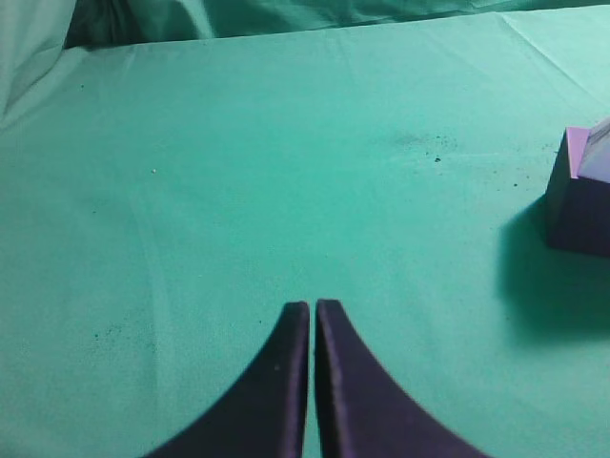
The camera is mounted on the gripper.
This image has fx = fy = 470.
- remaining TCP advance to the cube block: 18 cm.
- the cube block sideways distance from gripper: 17 cm to the right.
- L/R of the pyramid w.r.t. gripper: Right.
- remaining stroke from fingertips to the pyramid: 19 cm.
